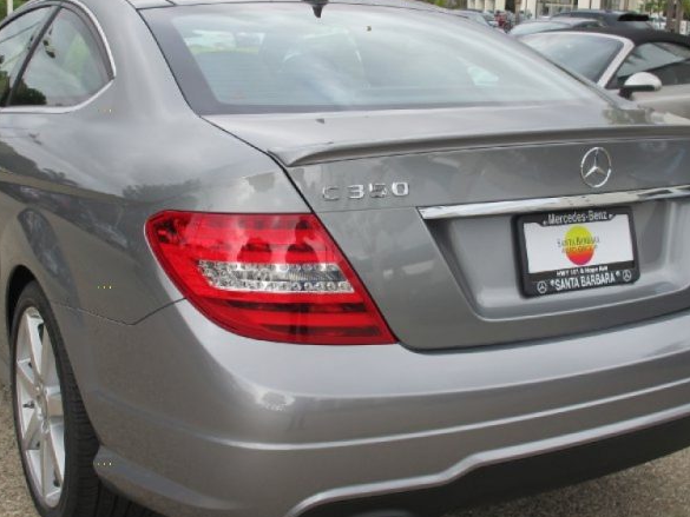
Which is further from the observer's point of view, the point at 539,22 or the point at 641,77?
the point at 539,22

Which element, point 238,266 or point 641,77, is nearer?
point 238,266

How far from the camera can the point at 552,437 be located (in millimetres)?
2188

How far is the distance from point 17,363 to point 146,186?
1.02 m

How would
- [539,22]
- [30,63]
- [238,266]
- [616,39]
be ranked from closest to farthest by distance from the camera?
[238,266] → [30,63] → [616,39] → [539,22]

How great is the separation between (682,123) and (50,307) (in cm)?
172

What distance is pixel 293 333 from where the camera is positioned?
205 centimetres

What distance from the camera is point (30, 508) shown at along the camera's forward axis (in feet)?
9.70

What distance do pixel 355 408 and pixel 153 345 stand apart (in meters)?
0.46

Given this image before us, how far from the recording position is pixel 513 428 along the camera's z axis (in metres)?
2.13

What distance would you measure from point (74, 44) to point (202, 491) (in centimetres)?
159

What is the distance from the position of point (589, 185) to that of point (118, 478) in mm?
1289

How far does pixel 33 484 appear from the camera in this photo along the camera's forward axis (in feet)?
9.44

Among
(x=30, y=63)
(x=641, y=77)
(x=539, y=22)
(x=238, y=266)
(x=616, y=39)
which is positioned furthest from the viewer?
(x=539, y=22)

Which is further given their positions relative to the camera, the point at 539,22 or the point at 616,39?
the point at 539,22

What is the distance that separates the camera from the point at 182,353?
2080 mm

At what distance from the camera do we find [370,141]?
85.0 inches

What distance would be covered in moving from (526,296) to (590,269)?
7.7 inches

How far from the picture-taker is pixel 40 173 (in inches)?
108

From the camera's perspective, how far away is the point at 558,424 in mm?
2186

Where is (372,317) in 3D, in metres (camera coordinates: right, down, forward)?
(0.06, 0.12, 2.08)

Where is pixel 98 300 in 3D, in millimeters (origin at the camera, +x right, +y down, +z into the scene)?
(-577, 99, 2330)

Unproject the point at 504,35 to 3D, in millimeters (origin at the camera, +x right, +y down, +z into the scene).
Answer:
(585, -820, 3649)
